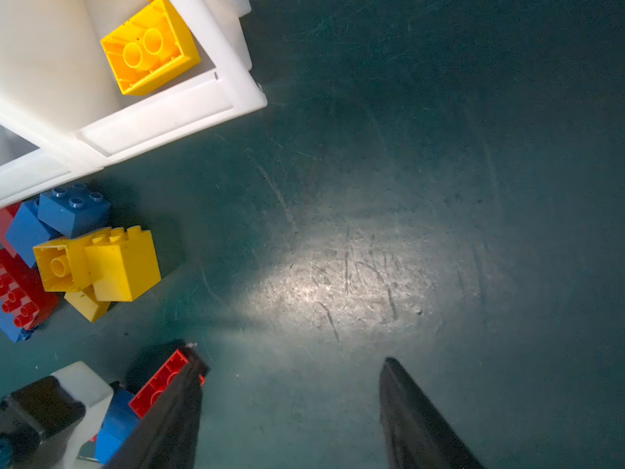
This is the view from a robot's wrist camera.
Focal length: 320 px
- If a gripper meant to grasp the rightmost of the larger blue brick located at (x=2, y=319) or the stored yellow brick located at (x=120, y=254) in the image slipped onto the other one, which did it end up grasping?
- the larger blue brick
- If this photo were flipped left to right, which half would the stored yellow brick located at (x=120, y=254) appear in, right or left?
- right
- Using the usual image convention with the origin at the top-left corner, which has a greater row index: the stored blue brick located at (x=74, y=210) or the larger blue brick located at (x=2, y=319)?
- the larger blue brick
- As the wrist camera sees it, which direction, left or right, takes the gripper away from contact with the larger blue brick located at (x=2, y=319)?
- right
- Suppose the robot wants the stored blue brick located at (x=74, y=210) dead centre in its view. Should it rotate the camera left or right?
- left
